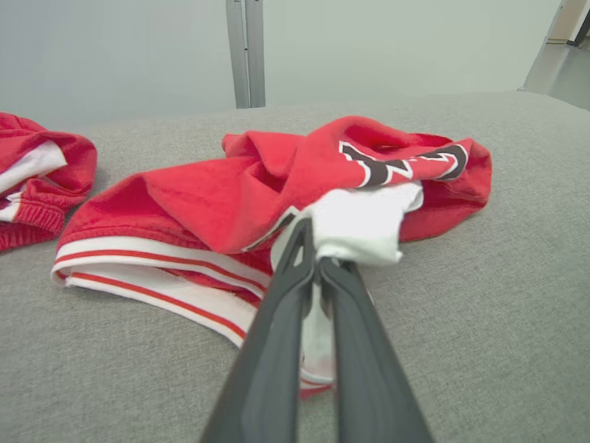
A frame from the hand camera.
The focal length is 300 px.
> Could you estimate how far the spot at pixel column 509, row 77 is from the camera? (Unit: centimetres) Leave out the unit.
96.3
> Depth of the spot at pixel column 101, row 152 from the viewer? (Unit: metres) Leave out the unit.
0.318
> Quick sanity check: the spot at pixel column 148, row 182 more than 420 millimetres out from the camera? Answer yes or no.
No
